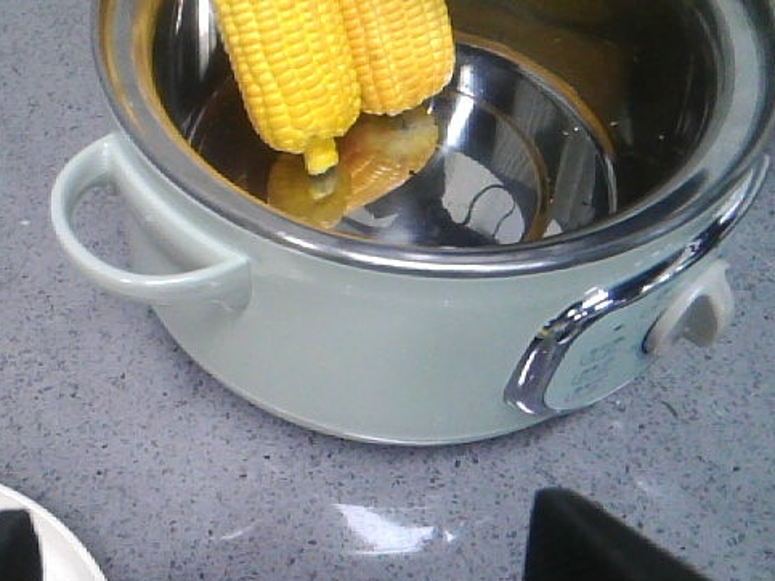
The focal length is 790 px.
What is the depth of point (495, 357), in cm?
25.6
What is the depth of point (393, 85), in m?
0.339
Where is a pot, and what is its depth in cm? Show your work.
Location: (490, 297)
Edge pixels: (53, 222), (735, 222)
Size in pixels = 735 - 53 = 682 px
Real size ≈ 21.4 cm
Distance = focal length * real size / size in pixels = 790 * 21.4 / 682 = 24.8 cm
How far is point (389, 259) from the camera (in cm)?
22.6
